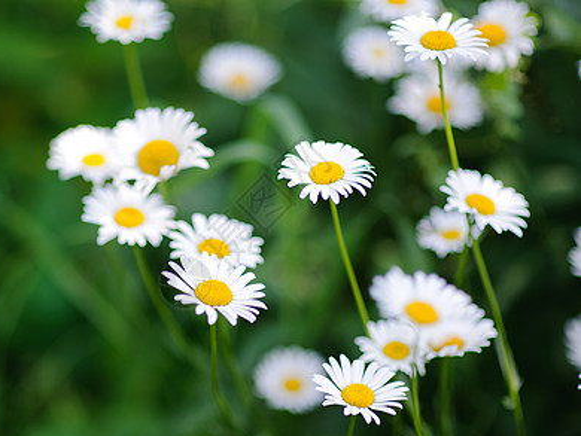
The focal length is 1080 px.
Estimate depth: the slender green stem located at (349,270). approx. 403 millimeters
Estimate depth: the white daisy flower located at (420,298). approx. 438 millimeters
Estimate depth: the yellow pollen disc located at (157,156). approx. 441 millimeters
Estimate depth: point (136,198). approx. 442 millimeters
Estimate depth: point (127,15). approx. 517 millimeters
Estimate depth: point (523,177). approx. 534 millimeters
